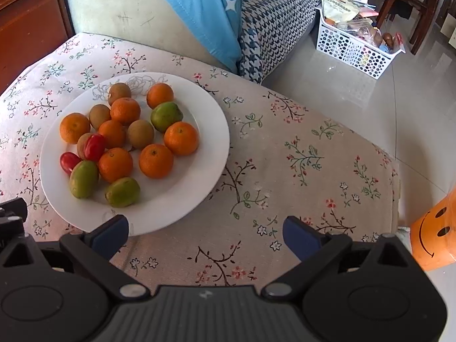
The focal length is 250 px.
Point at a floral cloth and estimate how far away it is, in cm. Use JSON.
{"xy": [294, 162], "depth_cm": 24.7}
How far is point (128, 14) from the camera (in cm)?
31.4
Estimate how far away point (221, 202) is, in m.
0.222
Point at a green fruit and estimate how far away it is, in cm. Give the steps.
Pixel: (122, 193)
Edge pixels: (117, 180), (128, 205)
Span in pixels = √((128 − 117)² + (205 − 180)²) = 27 px
Actual span ≈ 2.3 cm
Depth = focal length × actual span / span in pixels = 250 × 2.3 / 27 = 21.3 cm
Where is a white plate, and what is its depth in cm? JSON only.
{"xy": [167, 199], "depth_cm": 21.1}
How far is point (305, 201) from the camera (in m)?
0.222
